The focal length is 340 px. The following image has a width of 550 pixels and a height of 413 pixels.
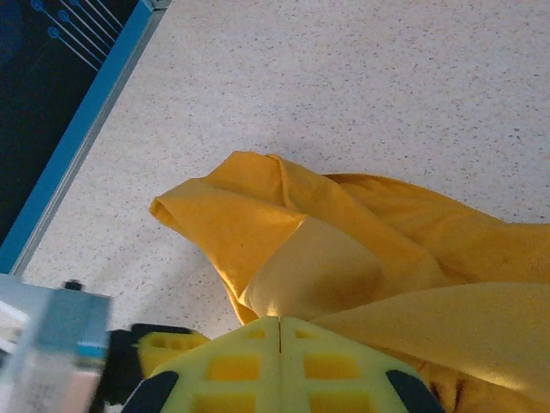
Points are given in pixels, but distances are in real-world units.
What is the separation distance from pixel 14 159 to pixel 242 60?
16.69 inches

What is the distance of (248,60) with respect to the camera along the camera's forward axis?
20.22 inches

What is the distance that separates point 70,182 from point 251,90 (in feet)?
1.141

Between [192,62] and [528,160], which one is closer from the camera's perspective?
[528,160]

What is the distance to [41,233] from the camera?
1.803 feet

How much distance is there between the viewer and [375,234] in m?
0.314

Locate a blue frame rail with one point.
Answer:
[76, 146]

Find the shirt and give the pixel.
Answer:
[319,268]

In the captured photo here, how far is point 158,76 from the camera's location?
0.576m

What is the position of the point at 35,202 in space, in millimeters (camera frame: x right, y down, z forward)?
(-426, -13, 589)

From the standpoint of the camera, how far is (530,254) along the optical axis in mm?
279

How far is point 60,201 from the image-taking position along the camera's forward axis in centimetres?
56.0

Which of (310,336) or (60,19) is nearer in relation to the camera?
(310,336)

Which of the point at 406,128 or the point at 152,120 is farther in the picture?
the point at 152,120

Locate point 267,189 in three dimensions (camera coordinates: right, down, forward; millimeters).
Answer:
(-9, -20, 341)

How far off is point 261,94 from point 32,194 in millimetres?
457

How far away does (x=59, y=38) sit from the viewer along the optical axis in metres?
0.585

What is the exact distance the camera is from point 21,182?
23.02 inches

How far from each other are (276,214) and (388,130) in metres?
0.188
